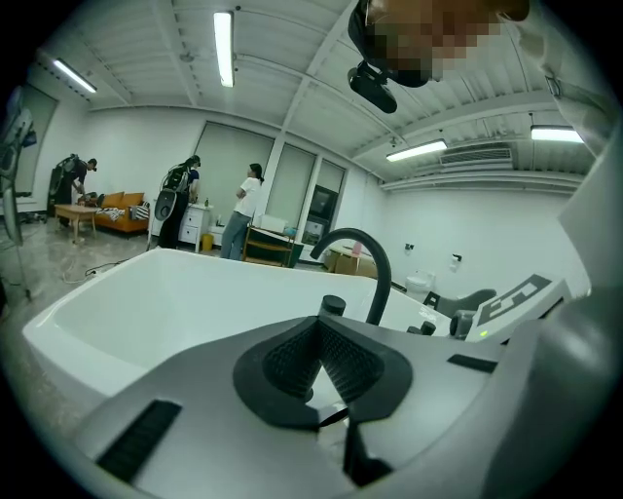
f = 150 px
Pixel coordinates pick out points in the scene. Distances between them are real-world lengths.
[request] how far between the point at x=387, y=182 and the point at x=325, y=137
[reply] About 2.04 meters.
[request] So which is further, the point at x=268, y=289 or the point at x=383, y=192?
[reply] The point at x=383, y=192.
[request] Given 1 meter, is the point at x=232, y=271 nearer the camera than that?
[reply] Yes.
[request] Depth estimate for the point at x=336, y=134, please.
[reply] About 2.52 meters.
